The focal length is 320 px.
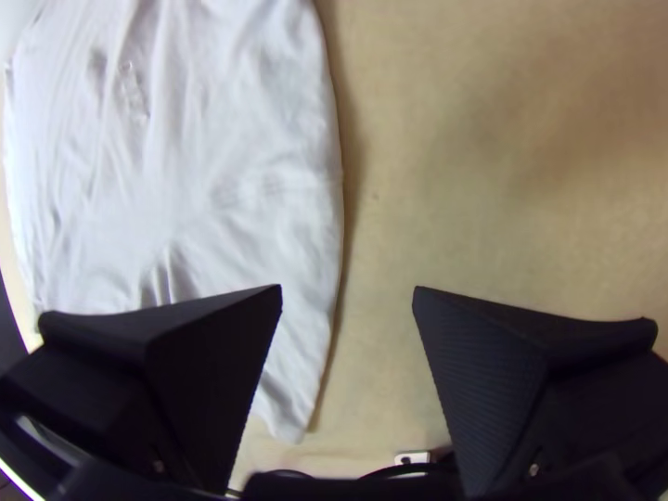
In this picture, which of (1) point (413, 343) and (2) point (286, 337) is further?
(2) point (286, 337)

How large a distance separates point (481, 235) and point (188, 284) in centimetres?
19.0

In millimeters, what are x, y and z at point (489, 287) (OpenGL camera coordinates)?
(80, -21, -151)

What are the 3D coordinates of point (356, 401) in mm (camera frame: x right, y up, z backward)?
(14, -100, -194)

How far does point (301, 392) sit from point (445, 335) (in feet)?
0.464

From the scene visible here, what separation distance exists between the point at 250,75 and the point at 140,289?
0.618 ft

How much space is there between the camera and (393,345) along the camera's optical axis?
0.575ft

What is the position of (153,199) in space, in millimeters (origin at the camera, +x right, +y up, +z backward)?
(-131, 33, -203)

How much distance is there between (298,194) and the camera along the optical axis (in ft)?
0.553

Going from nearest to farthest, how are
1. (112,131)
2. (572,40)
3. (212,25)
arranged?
(572,40), (212,25), (112,131)

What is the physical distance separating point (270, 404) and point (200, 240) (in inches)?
5.00

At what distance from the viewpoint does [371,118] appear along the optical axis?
148 millimetres

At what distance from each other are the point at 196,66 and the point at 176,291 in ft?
0.521

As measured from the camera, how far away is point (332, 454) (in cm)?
21.6

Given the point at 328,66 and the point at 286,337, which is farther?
the point at 286,337

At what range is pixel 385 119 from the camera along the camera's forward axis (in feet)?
0.478

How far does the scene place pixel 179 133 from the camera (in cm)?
18.3

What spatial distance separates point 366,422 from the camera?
197 mm

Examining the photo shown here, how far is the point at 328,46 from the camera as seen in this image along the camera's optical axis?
0.143 meters

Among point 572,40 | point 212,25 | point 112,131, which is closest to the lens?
point 572,40

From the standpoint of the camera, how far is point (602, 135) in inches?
4.42

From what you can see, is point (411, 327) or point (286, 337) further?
point (286, 337)

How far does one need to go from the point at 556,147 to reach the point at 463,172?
5.2 centimetres
